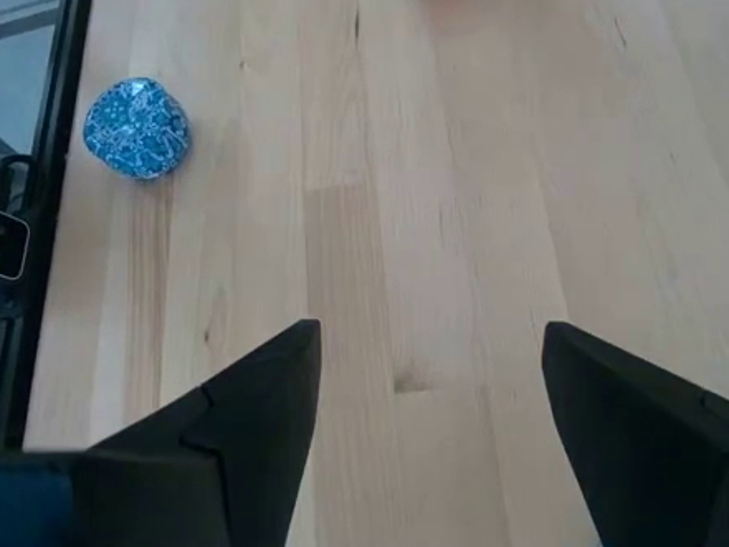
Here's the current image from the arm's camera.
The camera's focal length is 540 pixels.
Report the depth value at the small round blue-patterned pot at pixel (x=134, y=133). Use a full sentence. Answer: Looking through the camera, the small round blue-patterned pot at pixel (x=134, y=133) is about 33.4 centimeters away.
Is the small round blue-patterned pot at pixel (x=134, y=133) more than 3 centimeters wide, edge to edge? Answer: Yes
